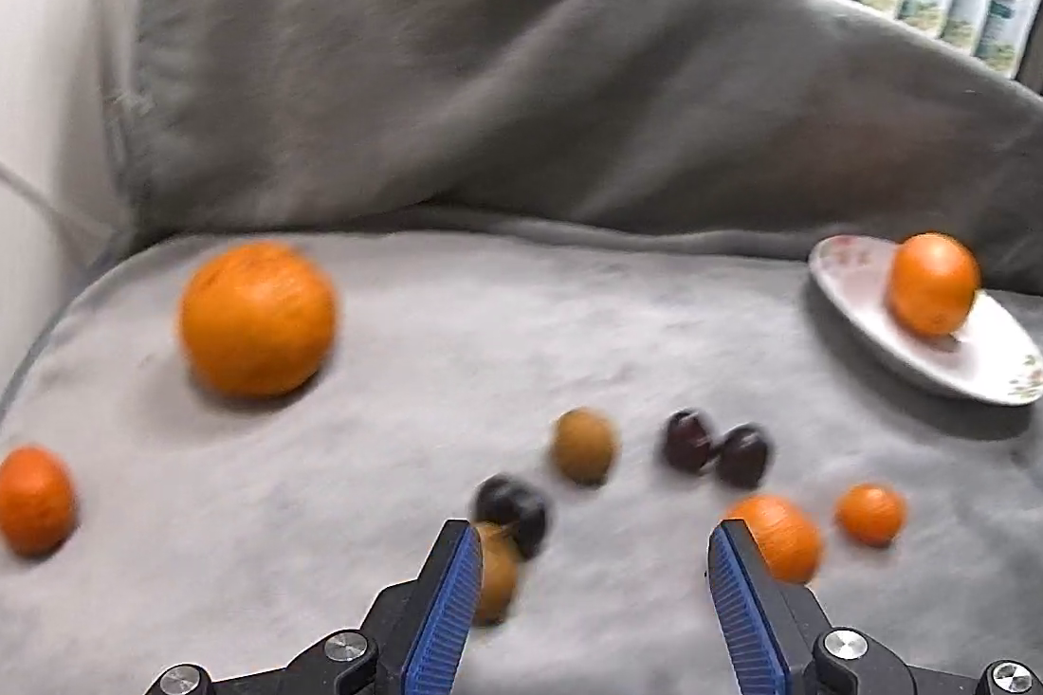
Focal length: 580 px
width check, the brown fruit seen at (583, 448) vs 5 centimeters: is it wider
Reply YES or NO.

NO

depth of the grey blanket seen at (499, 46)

It's roughly 274 millimeters from the lens.

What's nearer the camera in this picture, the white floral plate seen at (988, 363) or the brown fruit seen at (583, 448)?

The brown fruit is nearer.

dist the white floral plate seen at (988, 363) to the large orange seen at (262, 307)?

Roughly 417 millimeters in a straight line.

